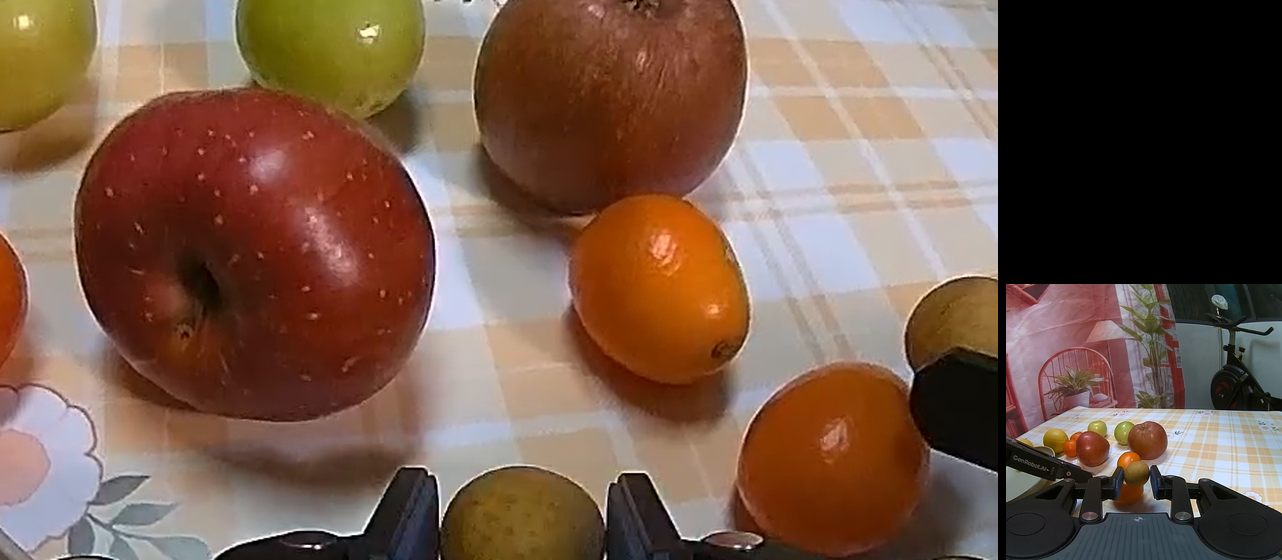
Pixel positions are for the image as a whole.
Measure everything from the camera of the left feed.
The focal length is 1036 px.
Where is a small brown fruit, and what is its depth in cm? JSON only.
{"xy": [520, 543], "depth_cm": 14.5}
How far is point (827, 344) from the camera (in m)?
0.238
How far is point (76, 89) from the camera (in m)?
0.235
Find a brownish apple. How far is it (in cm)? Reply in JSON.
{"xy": [610, 74], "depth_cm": 21.8}
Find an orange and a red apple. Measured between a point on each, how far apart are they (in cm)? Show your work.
Orange: at (831, 455), depth ≈ 18.0 cm
Red apple: at (254, 269), depth ≈ 16.4 cm
Gap across the image ≈ 10.6 cm
Depth gap = 18.0 - 16.4 = 1.6 cm
Straight-line distance = √(gap across the image² + depth gap²) = √(10.6² + 1.6²) = 10.7 cm
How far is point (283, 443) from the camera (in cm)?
19.6
